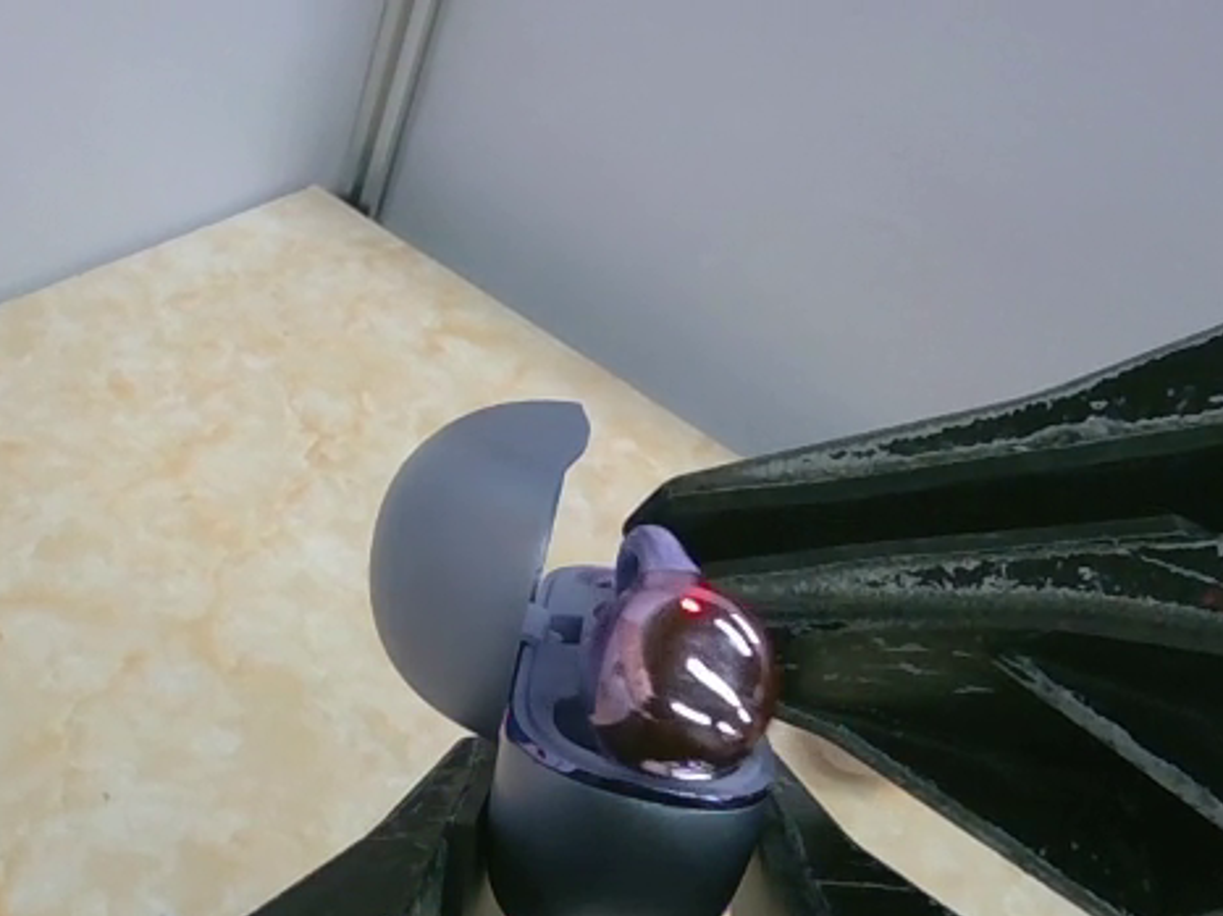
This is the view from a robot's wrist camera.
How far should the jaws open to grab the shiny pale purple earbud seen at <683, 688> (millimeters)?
Approx. 18 mm
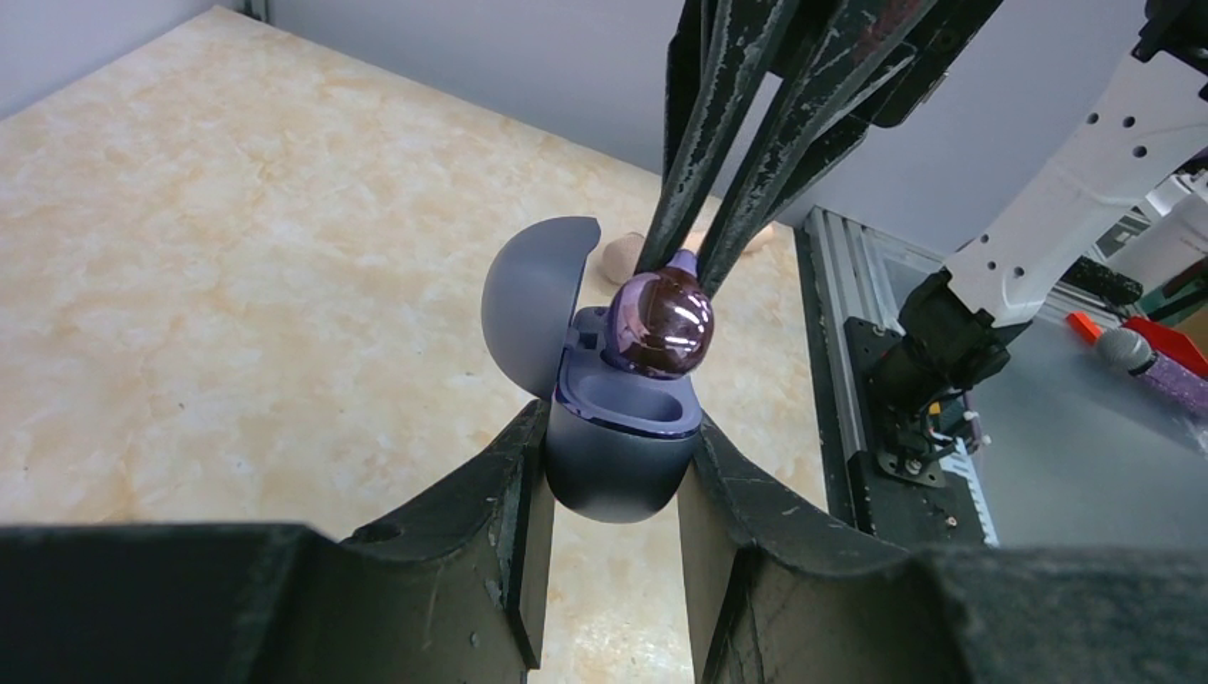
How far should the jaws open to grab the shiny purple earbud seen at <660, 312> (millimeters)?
Approx. 18 mm
